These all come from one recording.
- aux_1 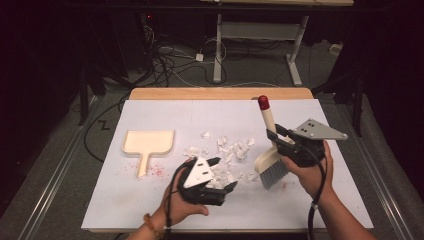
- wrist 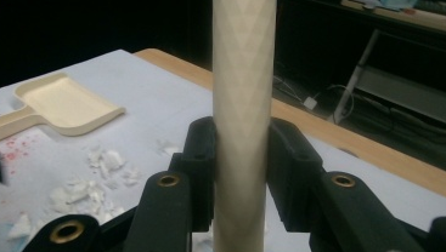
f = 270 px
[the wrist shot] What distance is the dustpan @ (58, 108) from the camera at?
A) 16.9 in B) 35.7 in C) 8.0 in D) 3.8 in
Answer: A
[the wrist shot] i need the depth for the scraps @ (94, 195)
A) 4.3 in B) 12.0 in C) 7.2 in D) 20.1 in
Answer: B
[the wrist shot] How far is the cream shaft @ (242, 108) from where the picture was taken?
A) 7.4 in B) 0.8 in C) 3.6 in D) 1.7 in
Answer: C
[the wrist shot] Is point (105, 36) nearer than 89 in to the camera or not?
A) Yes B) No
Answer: A
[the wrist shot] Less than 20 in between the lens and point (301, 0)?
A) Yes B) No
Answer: B
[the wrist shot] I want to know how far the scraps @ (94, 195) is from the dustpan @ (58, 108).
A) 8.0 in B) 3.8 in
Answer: A
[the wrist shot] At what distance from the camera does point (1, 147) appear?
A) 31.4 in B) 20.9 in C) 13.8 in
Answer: C
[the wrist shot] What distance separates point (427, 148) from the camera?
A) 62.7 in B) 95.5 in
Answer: A
